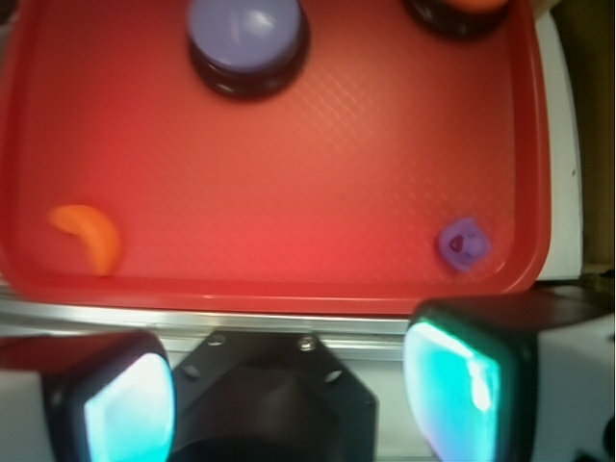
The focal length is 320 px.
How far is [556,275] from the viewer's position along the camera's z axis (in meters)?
0.228

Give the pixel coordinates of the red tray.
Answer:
[288, 192]
